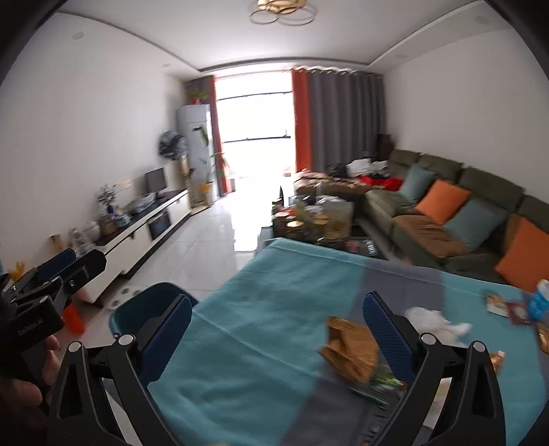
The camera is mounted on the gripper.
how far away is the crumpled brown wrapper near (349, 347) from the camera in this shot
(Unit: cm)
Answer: 20.8 centimetres
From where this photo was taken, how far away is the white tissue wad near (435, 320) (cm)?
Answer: 19.0 centimetres
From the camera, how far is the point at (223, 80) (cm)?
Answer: 304.8 centimetres
